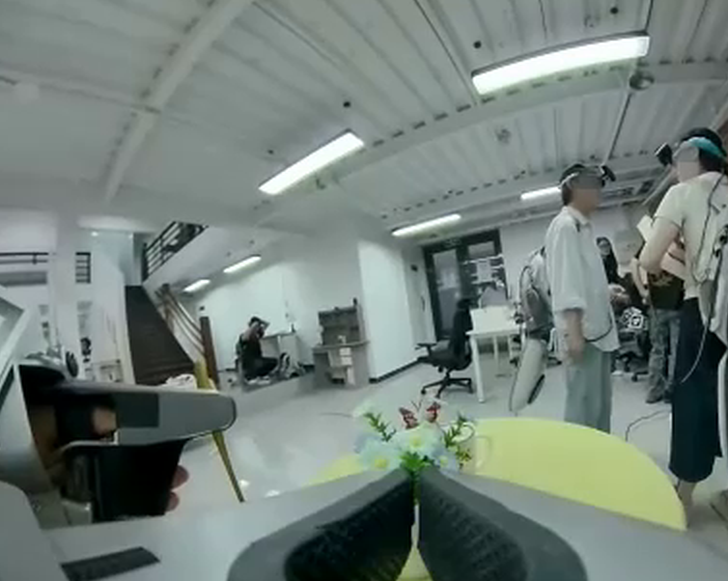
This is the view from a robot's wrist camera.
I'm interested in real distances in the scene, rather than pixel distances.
The distance separating point (271, 180) and point (427, 163) is roughly 6.9 ft.
The camera sees point (329, 439) at a depth of 9.1 ft.
Between point (271, 180) and point (671, 369), the greater distance from the camera belongs to point (271, 180).
From the viewpoint of this photo, point (425, 62) is 7.1 ft away.
Between point (252, 122) and point (427, 163), the one closer to the camera is point (252, 122).
Point (302, 124) has a depth from the camera of 9.5 ft.
